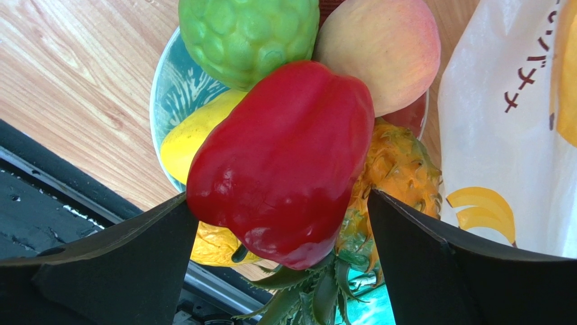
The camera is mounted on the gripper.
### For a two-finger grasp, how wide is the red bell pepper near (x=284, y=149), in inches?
2.5in

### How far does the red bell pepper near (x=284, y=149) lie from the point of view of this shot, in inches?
4.5in

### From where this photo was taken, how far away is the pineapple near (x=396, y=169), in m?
0.174m

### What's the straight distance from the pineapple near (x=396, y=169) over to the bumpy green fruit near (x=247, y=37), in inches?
4.4in

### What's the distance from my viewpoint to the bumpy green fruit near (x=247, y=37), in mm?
130mm

